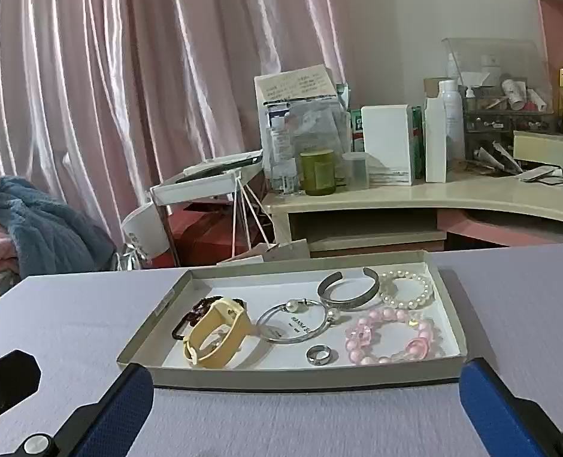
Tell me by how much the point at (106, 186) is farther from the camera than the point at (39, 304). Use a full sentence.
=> The camera's distance to the point at (106, 186) is greater than its distance to the point at (39, 304) by 27.7 inches.
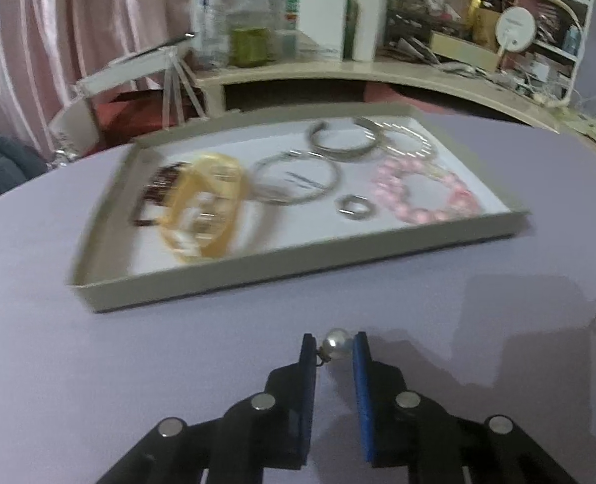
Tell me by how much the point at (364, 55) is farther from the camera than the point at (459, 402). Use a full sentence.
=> The camera's distance to the point at (364, 55) is greater than its distance to the point at (459, 402) by 21.2 inches.
